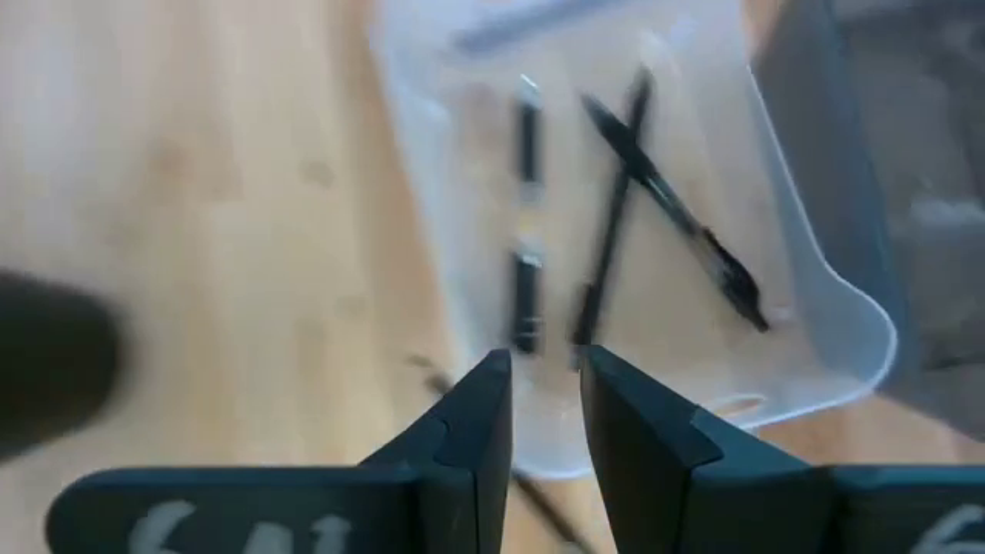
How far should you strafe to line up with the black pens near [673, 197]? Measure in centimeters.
7.9 right
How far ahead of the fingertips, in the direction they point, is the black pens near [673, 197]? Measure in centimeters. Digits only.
15.8
